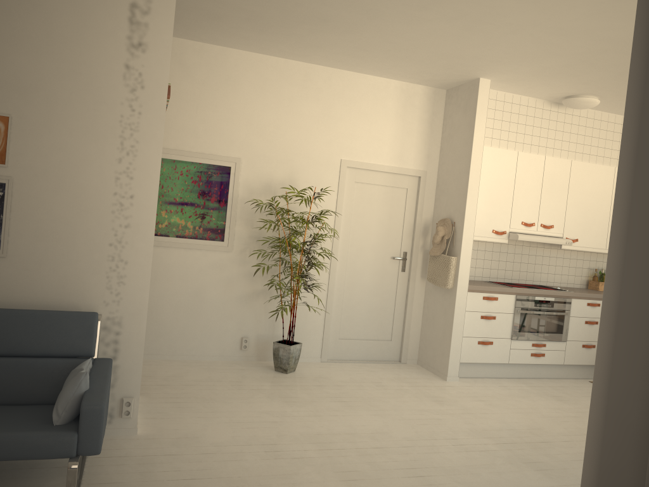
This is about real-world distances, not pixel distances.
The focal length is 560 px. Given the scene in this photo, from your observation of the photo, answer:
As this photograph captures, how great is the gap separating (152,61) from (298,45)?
1.88 meters

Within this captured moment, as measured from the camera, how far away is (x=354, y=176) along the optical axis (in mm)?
5648

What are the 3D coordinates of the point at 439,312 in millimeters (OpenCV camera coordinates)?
(1152, 730, 5626)

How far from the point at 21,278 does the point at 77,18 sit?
1.50m

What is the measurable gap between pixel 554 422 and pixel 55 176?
13.2 ft

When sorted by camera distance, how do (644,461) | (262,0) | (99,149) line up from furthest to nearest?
(262,0), (99,149), (644,461)

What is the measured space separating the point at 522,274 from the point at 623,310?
20.3 feet

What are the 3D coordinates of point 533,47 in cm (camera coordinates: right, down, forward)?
(161, -148, 433)

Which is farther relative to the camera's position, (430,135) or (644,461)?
(430,135)

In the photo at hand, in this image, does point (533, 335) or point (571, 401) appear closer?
point (571, 401)

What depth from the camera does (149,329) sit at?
5.09 m

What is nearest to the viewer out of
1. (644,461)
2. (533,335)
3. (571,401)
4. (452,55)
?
(644,461)

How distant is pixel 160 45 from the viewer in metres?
3.32

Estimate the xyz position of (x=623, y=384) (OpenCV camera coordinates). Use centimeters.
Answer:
(24, 12, 45)

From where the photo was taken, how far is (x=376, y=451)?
3535 mm

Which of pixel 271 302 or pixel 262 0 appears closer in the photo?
pixel 262 0

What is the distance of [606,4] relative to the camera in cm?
344

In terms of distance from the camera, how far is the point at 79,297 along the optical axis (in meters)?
3.27

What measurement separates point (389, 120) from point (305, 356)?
251cm

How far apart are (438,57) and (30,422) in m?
4.02

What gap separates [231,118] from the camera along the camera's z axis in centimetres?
520

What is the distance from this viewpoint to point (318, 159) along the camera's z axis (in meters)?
5.49

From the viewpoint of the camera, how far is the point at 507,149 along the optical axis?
5763 mm
